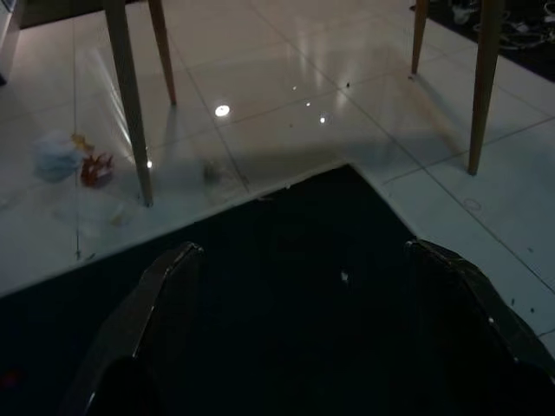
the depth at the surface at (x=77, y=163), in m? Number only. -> 1.30
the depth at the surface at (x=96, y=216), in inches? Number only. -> 45
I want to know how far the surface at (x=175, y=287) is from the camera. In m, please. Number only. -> 0.08
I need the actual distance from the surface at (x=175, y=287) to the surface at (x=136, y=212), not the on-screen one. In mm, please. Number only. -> 1124
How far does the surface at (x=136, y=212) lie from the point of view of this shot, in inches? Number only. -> 44
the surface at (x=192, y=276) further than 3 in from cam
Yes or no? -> yes
